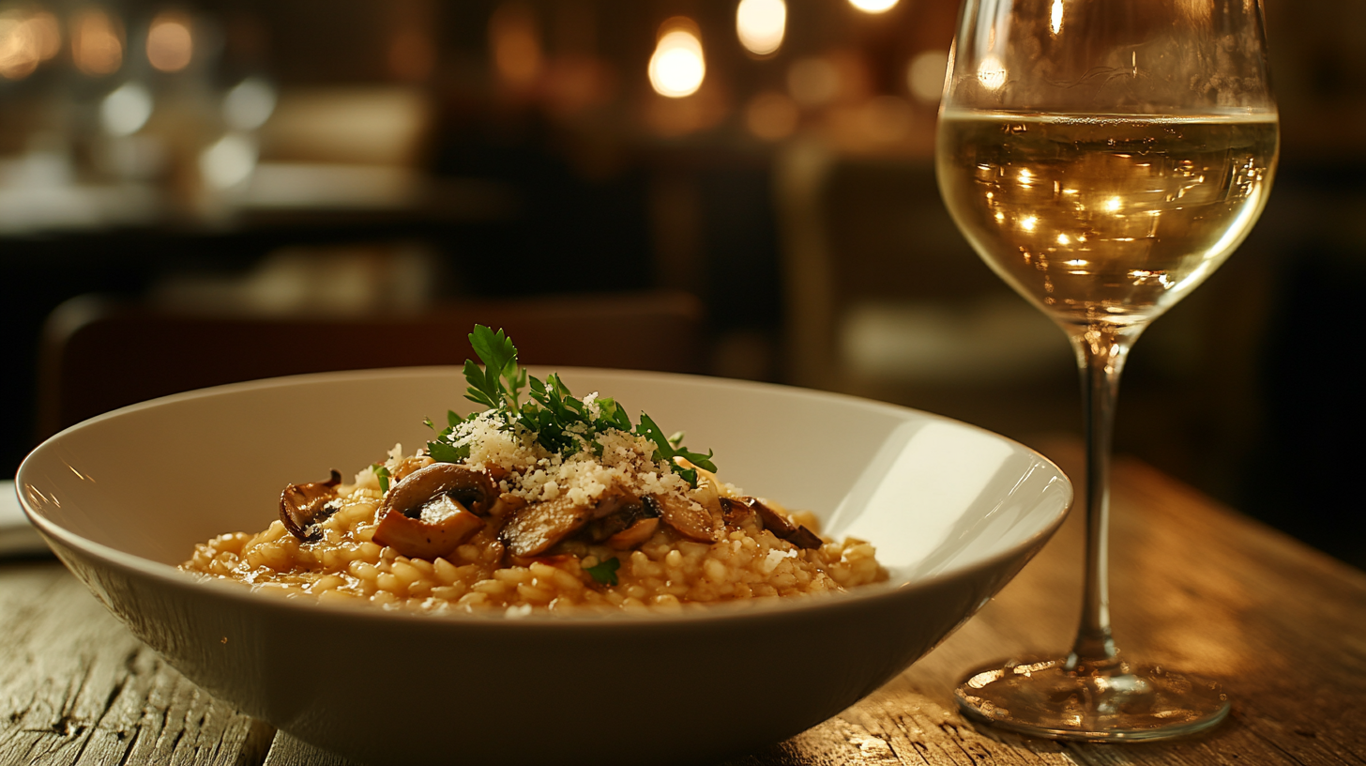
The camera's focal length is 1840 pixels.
Q: how far behind the bowl rim near (532,620), depth-wise, is the risotto rice near (537,524)? Tell me briefly.
A: Roughly 9.0 cm.
Q: What's the depth of the glass stem near (1099,431) in this frame? Tell me briefly.
A: Looks like 49.7 cm.
Q: Ranking the spot at pixel (241,453) and the sliced mushroom near (557,521) by distance from the camera, which comes out farther? Tell me briefly.
A: The spot at pixel (241,453) is further away.
Q: Tell me the distance from the viewpoint to the parsley garnish near (548,412). Tell me briefly.
A: About 48.2 cm.
Q: From the glass stem near (1099,431), how far is the parsley garnish near (548,412)? Tell me briefly.
A: Close to 14.8 cm.
Q: Give me the direct distance from the sliced mushroom near (557,521) to the risotto rice near (537,524). Tell me briefly.
A: My estimate is 0.7 cm.
Q: Roughly how far is the spot at pixel (241,453) from the bowl rim near (532,620) in the actual scene? Tell me briefly.
A: Approximately 19.8 cm.
